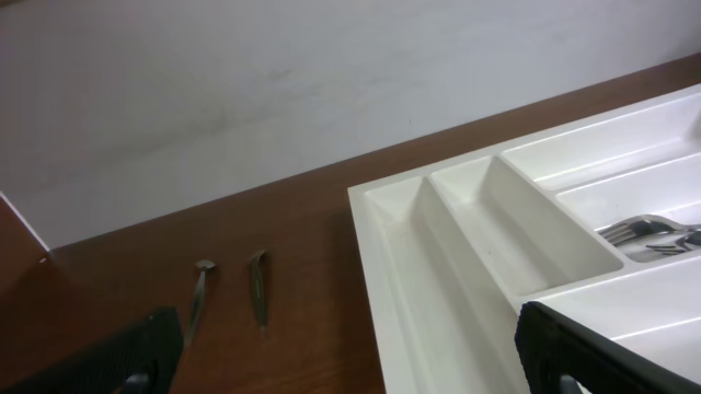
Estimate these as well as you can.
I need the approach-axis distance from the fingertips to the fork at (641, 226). 0.201 meters
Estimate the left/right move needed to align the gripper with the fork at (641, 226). 0.258 meters right
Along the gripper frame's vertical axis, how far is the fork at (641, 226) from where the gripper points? 0.089 meters down
